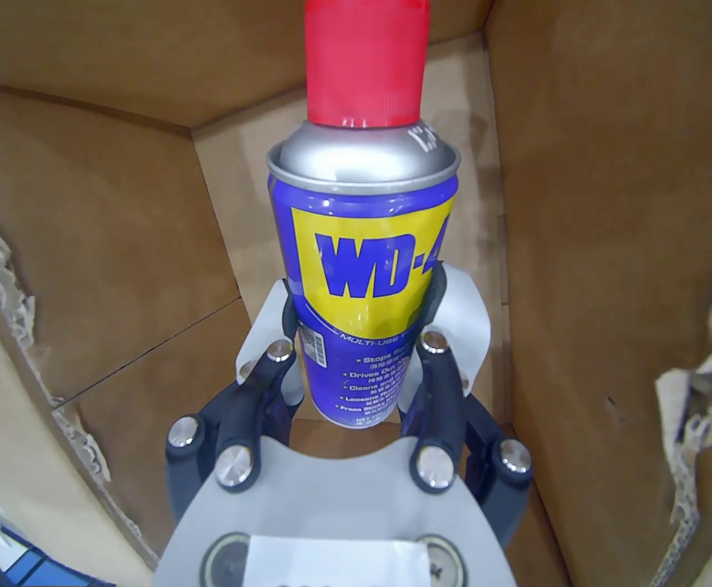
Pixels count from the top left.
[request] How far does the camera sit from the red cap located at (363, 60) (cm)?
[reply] Approx. 6.0 cm
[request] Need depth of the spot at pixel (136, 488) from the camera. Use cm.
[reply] Approx. 13.9 cm
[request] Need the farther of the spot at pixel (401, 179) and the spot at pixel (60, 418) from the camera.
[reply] The spot at pixel (60, 418)
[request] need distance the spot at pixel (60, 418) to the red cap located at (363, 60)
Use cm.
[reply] Approx. 18.7 cm
